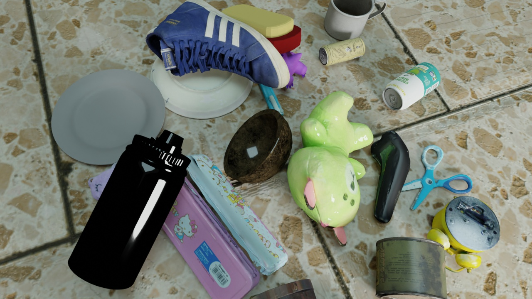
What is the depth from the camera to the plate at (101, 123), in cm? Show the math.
Opposite edges: (51, 116), (165, 116)
Real size across the line of sight ≈ 18.6 cm
Size in the image = 165 − 51 = 114 px
Focal length ≈ 380 px
Depth = focal length × real size / size in the image = 380 × 18.6 / 114 = 62.0 cm
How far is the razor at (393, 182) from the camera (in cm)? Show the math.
Opposite edges: (385, 132), (389, 221)
Real size across the line of sight ≈ 14.3 cm
Size in the image = √((389 − 385)² + (221 − 132)²) = 89 px
Depth = focal length × real size / size in the image = 380 × 14.3 / 89 = 61.1 cm
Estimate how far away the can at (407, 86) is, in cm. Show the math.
Opposite edges: (385, 104), (437, 68)
Real size across the line of sight ≈ 11.3 cm
Size in the image = √((437 − 385)² + (104 − 68)²) = 63 px
Depth = focal length × real size / size in the image = 380 × 11.3 / 63 = 68.2 cm
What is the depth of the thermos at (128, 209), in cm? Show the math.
Opposite edges: (171, 132), (93, 285)
Real size across the line of sight ≈ 22.0 cm
Size in the image = √((171 − 93)² + (285 − 132)²) = 172 px
Depth = focal length × real size / size in the image = 380 × 22.0 / 172 = 48.6 cm
